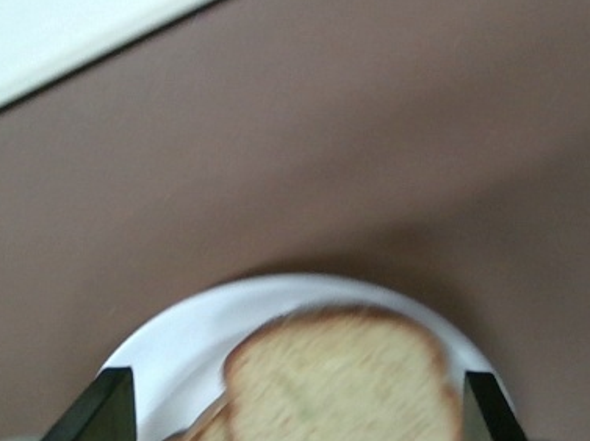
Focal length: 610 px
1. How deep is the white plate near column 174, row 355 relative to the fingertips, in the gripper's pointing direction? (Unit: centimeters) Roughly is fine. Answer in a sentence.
The white plate near column 174, row 355 lies ahead of the gripper tips, along the gripper axis, by 12 centimeters.
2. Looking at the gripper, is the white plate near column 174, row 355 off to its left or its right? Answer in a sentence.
Relative to my fingers, the white plate near column 174, row 355 is on my left.
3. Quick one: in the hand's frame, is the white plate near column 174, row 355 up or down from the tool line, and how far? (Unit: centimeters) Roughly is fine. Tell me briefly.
You'd move 4 centimeters down.
